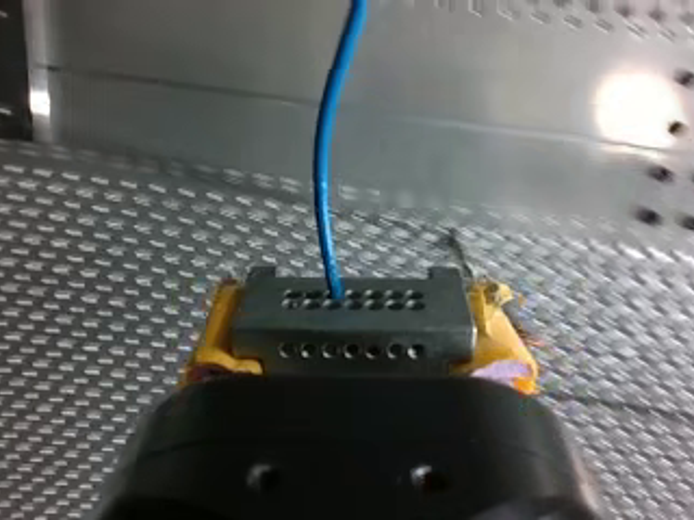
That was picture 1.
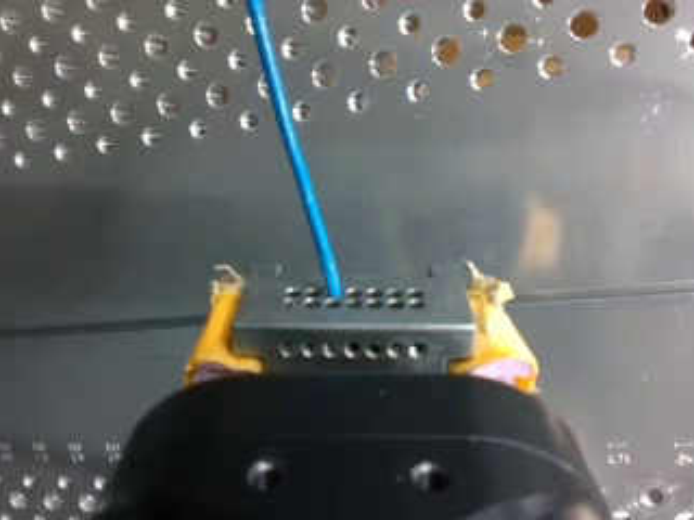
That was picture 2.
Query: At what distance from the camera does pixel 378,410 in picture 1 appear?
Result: Approximately 3.2 inches
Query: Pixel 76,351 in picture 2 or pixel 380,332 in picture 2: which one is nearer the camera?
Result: Pixel 380,332 in picture 2
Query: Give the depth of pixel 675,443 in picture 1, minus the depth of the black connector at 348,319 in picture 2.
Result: 15.1 inches
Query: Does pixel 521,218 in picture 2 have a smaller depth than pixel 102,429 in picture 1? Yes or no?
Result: Yes
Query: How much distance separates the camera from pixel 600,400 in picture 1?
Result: Approximately 19.4 inches
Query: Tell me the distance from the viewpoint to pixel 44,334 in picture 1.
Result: Approximately 19.6 inches
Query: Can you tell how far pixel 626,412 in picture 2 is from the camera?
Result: Approximately 8.2 inches
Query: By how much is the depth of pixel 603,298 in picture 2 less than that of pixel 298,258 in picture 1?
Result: 10.4 inches
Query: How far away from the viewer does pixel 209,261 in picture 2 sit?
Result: Approximately 9.6 inches
